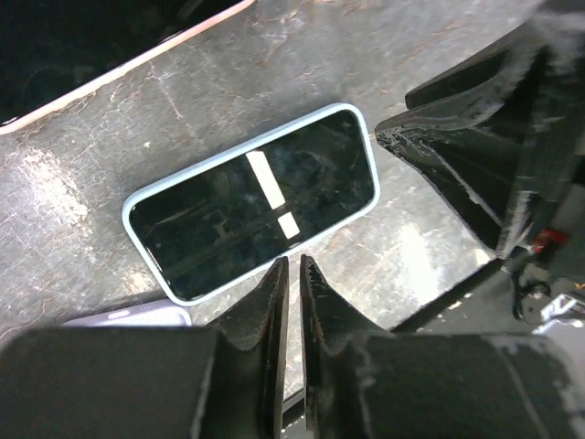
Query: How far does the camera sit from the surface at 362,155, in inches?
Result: 9.0 inches
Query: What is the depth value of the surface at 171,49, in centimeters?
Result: 18.0 centimeters
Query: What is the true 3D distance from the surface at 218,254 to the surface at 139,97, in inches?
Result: 3.7 inches
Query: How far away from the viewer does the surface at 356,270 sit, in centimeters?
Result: 27.3 centimeters
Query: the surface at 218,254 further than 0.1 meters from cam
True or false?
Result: true
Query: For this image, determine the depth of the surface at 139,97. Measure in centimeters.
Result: 18.1 centimeters
